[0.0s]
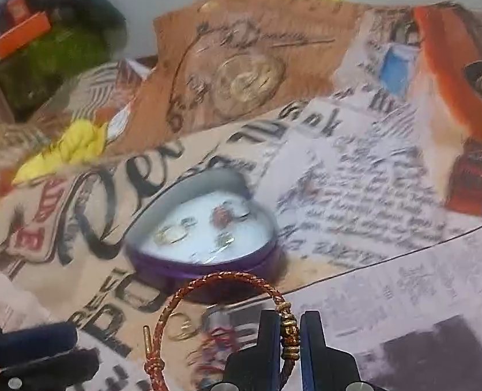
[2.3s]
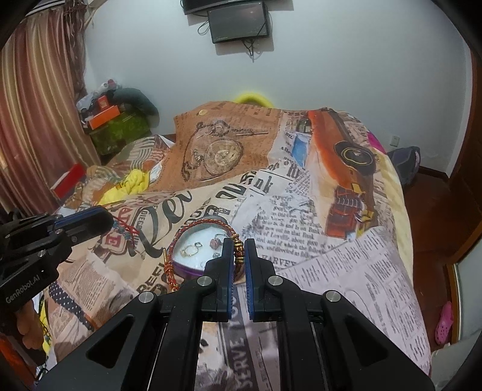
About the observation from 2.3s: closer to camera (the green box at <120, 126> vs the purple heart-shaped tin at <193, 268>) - The purple heart-shaped tin
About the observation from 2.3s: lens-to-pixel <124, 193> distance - 545 mm
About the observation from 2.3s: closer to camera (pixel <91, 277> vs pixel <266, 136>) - Pixel <91, 277>
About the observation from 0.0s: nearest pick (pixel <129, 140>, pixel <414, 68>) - Pixel <414, 68>
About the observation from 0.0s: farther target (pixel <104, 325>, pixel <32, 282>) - Pixel <32, 282>
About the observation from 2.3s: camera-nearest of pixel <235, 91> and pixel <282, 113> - Pixel <282, 113>
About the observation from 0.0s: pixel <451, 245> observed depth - 209 mm
